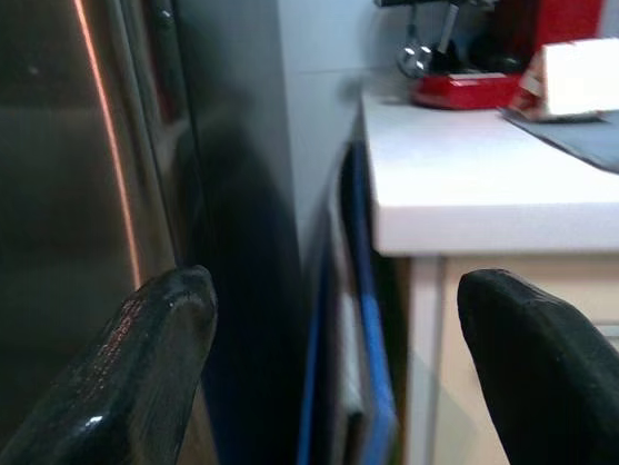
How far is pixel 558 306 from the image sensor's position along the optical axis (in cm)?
7.6

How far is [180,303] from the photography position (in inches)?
3.08

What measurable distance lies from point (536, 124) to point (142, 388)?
1.676ft

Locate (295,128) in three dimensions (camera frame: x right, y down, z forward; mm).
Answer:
(-28, -197, 873)

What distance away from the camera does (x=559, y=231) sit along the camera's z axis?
11.76 inches

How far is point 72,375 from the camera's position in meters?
0.062

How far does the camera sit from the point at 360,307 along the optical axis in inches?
12.98

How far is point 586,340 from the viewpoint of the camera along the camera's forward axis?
0.223ft

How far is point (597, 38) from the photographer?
1.894 feet

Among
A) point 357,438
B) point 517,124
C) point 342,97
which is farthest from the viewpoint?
point 342,97

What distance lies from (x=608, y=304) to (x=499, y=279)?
0.964 feet

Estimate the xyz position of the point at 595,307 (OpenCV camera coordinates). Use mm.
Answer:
(205, 54, 327)

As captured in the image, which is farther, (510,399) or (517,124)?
(517,124)

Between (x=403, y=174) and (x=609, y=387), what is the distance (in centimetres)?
29.8

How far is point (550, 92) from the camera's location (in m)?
0.467

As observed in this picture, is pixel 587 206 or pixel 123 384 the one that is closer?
pixel 123 384

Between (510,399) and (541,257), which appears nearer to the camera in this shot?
(510,399)

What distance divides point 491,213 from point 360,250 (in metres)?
0.118

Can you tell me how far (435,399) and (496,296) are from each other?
332mm

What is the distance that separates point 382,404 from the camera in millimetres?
255

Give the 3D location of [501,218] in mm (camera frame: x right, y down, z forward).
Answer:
(126, -9, 299)

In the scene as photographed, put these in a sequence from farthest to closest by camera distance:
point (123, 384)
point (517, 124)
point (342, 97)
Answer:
point (342, 97) > point (517, 124) > point (123, 384)

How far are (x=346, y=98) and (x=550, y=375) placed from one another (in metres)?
0.831
